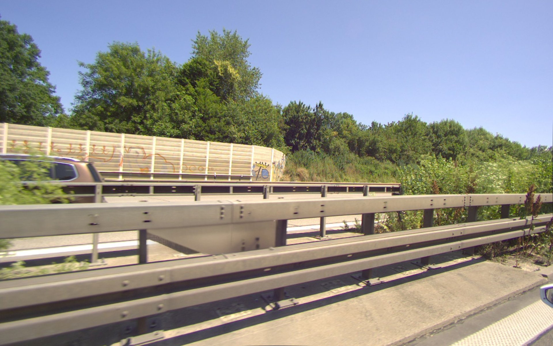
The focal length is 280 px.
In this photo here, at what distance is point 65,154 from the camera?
1808 centimetres

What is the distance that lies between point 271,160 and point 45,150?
16.2 m

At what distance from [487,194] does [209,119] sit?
76.7ft

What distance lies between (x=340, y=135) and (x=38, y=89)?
1621 inches

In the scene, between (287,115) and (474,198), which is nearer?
(474,198)

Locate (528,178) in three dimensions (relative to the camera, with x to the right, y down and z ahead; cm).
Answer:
(612, 8, 694)

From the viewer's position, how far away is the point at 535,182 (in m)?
6.84

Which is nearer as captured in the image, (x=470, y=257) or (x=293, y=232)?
(x=470, y=257)

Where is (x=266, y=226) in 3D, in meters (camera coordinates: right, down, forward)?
(-0.12, 0.52, 2.96)

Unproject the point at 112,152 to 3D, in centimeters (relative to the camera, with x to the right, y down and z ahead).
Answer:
(-1138, -148, 1938)

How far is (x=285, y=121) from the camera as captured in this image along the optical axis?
36.4 meters

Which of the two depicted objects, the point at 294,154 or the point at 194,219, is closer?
the point at 194,219

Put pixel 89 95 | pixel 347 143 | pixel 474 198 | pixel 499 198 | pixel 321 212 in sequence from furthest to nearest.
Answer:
pixel 347 143 → pixel 89 95 → pixel 499 198 → pixel 474 198 → pixel 321 212

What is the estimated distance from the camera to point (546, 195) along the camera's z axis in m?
6.45

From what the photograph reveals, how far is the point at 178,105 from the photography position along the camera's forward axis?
942 inches

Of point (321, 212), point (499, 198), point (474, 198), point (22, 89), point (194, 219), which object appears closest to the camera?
point (194, 219)

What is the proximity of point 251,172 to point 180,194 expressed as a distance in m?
20.4

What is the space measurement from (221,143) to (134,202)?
21505 mm

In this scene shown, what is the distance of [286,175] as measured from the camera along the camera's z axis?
29999 millimetres

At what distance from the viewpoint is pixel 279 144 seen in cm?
3322

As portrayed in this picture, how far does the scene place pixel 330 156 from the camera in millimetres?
36535

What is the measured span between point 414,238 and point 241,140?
2650 cm

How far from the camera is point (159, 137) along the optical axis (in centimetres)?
2084
